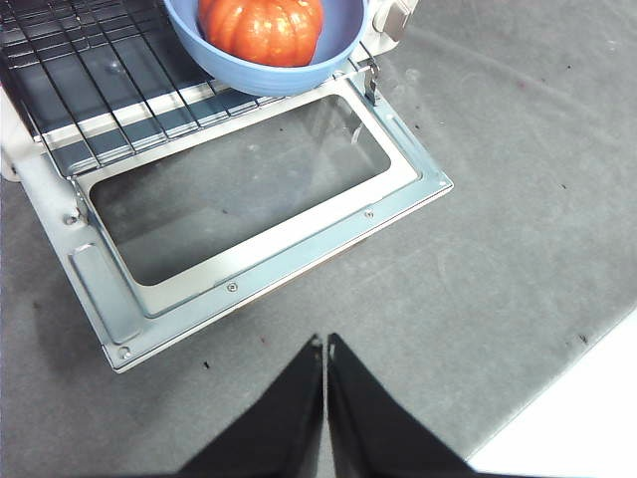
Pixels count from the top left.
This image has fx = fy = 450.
Please tell me the depth of the rack seen at [79, 71] as seen from the camera. Use mm. -> I'd say 350 millimetres.
depth check: the point at [204, 148] vs the point at [12, 102], which is farther -> The point at [204, 148].
Say which is nearer to the lens: the point at [583, 100] or the point at [239, 157]. -> The point at [239, 157], by the look of it.
What distance separates the point at [139, 41] from the camera? Use mm. -> It's roughly 379 millimetres from the lens.
Estimate the camera's range to the point at [530, 63]. Use mm. -> I'd estimate 550 millimetres.
Guess how far the point at [352, 263] is from the lens. Use mm. -> Its depth is about 384 millimetres.
how far apart the point at [204, 148] and the point at [352, 263]
Use mm. -> Around 163 millimetres.
